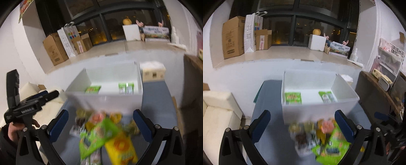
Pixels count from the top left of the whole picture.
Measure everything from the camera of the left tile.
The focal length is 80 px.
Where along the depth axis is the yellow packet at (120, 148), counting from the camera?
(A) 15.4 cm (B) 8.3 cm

A

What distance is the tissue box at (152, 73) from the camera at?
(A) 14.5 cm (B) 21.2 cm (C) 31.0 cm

C

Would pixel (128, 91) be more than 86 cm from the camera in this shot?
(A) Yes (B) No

B

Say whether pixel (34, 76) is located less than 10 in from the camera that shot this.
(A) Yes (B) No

B

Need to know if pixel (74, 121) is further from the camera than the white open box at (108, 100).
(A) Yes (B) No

A

